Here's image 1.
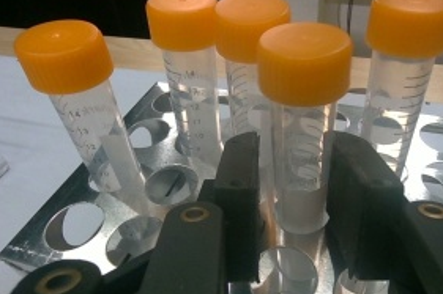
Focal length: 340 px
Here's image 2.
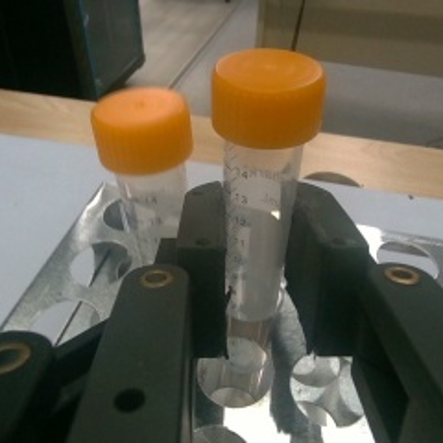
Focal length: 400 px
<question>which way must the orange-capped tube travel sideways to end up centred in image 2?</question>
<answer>right</answer>
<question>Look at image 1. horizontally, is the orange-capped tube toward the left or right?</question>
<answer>right</answer>
